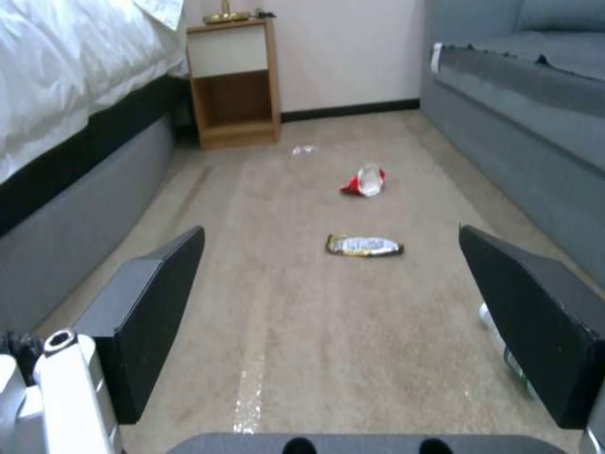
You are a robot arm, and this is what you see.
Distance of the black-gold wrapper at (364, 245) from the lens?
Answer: 83.2 cm
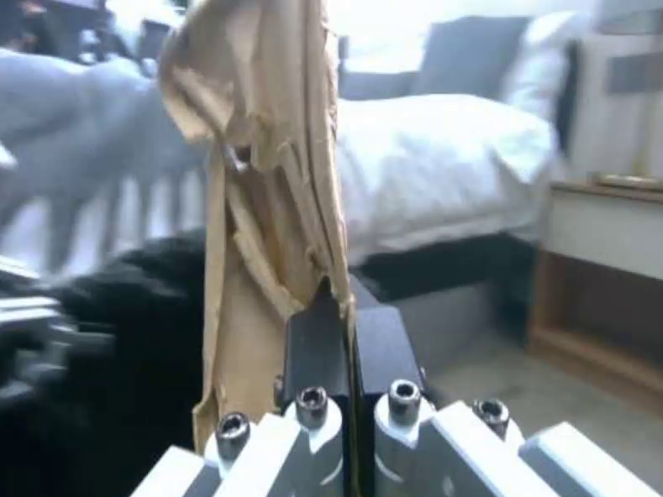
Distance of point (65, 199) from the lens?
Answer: 55.3 cm
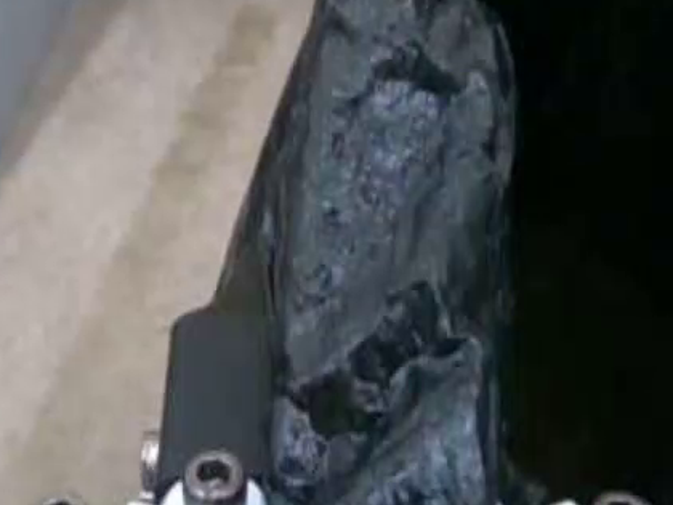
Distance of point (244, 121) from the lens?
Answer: 73.0 cm
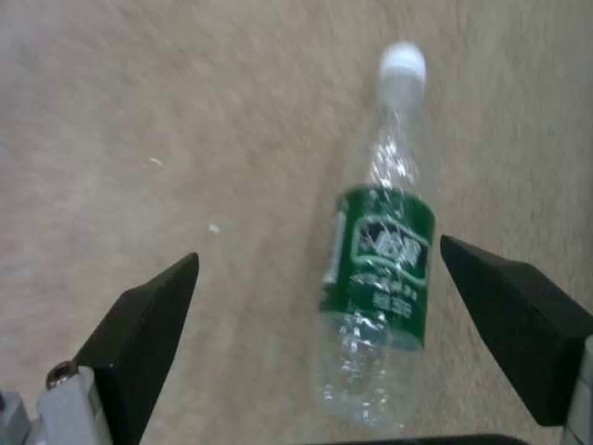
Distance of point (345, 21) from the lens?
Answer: 25.6 cm
